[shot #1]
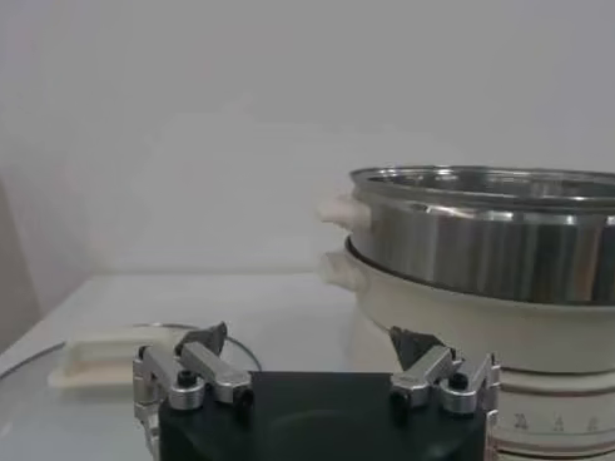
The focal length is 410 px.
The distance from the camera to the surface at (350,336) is 561 millimetres.
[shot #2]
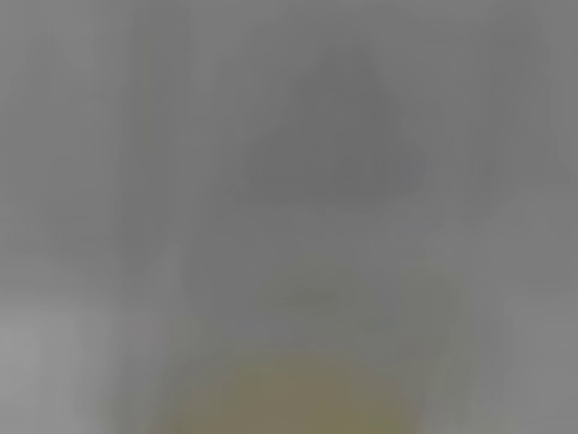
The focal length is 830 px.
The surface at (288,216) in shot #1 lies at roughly 744 millimetres from the camera.
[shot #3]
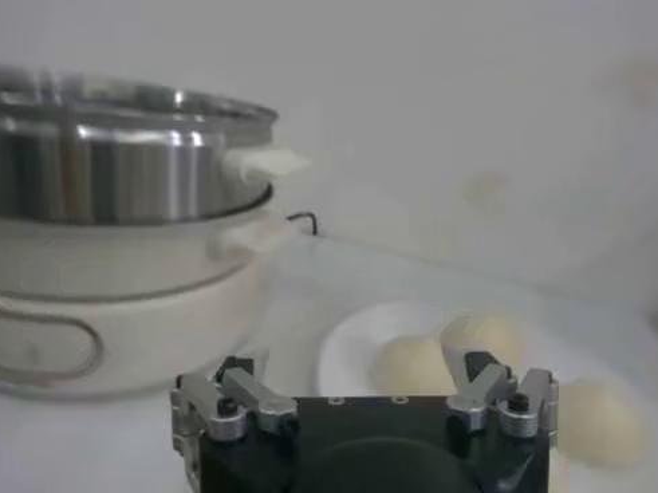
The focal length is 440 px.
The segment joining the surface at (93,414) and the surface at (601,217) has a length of 597 millimetres.
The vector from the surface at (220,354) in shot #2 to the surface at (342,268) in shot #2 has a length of 41 millimetres.
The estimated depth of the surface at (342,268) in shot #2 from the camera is 231 millimetres.
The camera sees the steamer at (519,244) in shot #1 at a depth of 267 millimetres.
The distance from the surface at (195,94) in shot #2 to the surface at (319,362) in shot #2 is 81 millimetres.
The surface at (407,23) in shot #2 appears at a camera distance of 233 millimetres.
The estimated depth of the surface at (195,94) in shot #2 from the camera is 222 millimetres.
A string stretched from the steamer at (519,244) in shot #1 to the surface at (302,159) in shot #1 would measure 495 millimetres.
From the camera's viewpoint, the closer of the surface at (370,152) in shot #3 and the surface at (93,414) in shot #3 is the surface at (93,414) in shot #3.
